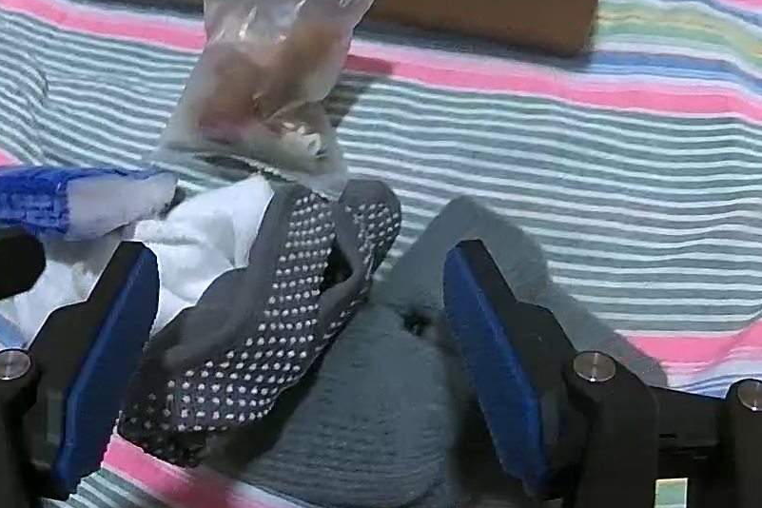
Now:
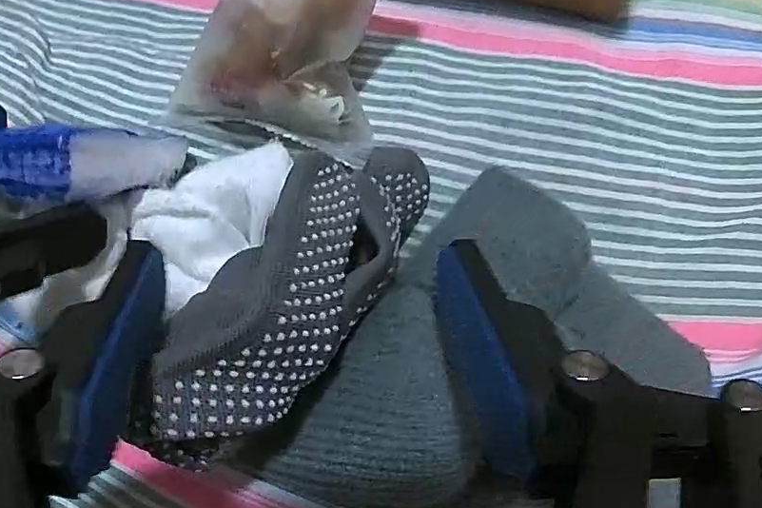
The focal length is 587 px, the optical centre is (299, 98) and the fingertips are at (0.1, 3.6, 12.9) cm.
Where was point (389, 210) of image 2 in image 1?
[362, 237]
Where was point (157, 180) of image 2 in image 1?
[149, 213]
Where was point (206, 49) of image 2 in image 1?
[194, 91]
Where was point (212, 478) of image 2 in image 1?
[197, 479]
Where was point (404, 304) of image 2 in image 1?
[375, 322]
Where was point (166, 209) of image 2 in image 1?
[158, 238]
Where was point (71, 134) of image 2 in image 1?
[69, 178]
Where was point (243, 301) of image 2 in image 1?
[229, 312]
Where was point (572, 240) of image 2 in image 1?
[529, 263]
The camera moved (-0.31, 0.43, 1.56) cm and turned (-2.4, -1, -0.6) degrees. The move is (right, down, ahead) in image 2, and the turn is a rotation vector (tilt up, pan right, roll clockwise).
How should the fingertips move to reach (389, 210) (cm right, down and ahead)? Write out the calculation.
In image 1: (362, 237)
Lens distortion: small
With the camera's turn undone = (362, 237) rotated by (2.4, 1, 0.6) degrees = (370, 212)
Parallax in x = 370 - 389 = -19 px
Pixels from centre = 370 - 299 = 71 px
Depth = (focal length × move right - pixels from centre × move ahead) / parallax = (587 × (-0.31) - 71 × 1.56) / (-19) = (-181.97 - 110.76) / (-19) = -292.73 / (-19) = 15.4 cm
Right of the camera = (x - centre x) × depth / focal length = (389 - 299) × 15.4 / 587 = 2.4 cm
Down from the camera = (y - centre y) × depth / focal length = (210 - 98) × 15.4 / 587 = 2.9 cm
Offset = (right, down, depth) - fingertips = (2.4, 2.9, 15.4) - (0.1, 3.6, 12.9) = (2.3, -0.7, 2.5) cm
Is that point where the fingertips would close? no
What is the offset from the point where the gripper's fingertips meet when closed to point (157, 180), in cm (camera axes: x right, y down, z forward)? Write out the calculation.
In image 1: (149, 213)
Lens distortion: small
With the camera's turn undone = (149, 213) rotated by (2.4, 1, 0.6) degrees = (160, 186)
Parallax in y = 186 - 180 = 6 px, too small to triangulate
Depth by eye ≈ 16.5 cm
Right of the camera = (x - centre x) × depth / focal length = (157 - 299) × 16.5 / 587 = -4.0 cm
Down from the camera = (y - centre y) × depth / focal length = (180 - 98) × 16.5 / 587 = 2.3 cm
Offset = (right, down, depth) - fingertips = (-4.0, 2.3, 16.5) - (0.1, 3.6, 12.9) = (-4.1, -1.3, 3.6) cm
Is that point where the fingertips would close? no
